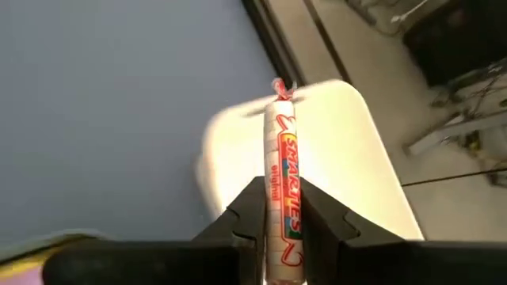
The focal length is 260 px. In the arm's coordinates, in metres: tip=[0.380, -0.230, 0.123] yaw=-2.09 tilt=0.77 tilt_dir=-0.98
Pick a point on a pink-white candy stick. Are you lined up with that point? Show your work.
Pink-white candy stick: pixel (283, 151)
Where the gripper would land, going straight down: (209, 207)
Offset right in the picture: about -0.009 m (measured in the arm's xy plane; from this camera angle, the point appears right of the landing spot)
Offset up in the picture: about 0.008 m
Picture right, in the arm's axes = (cos(yaw), sin(yaw)) = (cos(-2.09), sin(-2.09)) = (-0.496, -0.868)
Picture up, in the arm's axes = (-sin(yaw), cos(yaw)) = (0.868, -0.496)
Move = offset right * picture right + offset up * picture up = -0.009 * (-0.496, -0.868) + 0.008 * (0.868, -0.496) = (0.011, 0.004) m
Target = tip + move = (0.380, -0.230) + (0.011, 0.004) = (0.391, -0.226) m
Length of the move = sqrt(0.011^2 + 0.004^2) = 0.012 m
Lined up (within 0.02 m)? 0.012 < 0.02, so yes
